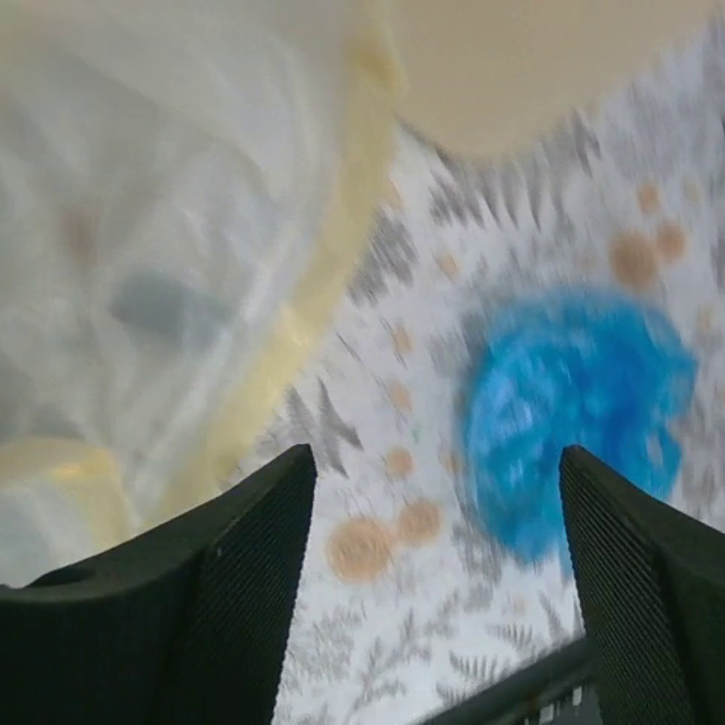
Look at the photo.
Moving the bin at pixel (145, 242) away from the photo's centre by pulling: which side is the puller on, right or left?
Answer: left
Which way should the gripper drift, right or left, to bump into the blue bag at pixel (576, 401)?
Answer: right
